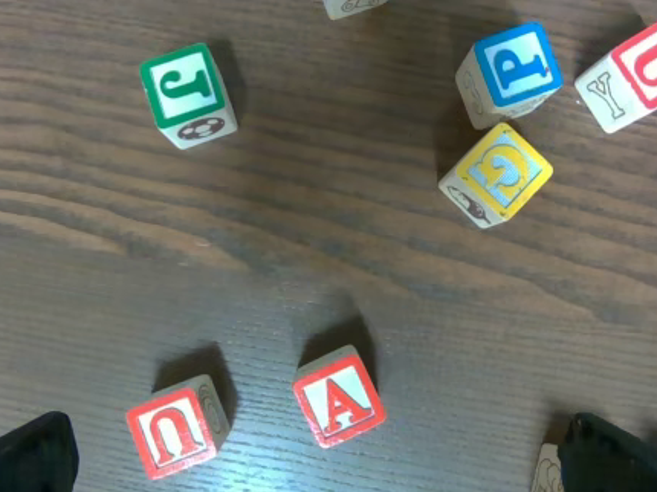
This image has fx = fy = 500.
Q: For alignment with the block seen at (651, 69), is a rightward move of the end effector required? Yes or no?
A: yes
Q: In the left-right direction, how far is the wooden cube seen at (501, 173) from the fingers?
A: 7.6 cm to the right
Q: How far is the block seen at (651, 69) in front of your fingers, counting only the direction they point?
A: 14.5 cm
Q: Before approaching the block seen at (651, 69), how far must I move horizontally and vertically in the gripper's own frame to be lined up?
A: 13.8 cm to the right and 5.6 cm up
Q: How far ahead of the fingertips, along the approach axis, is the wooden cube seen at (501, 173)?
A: 12.6 cm
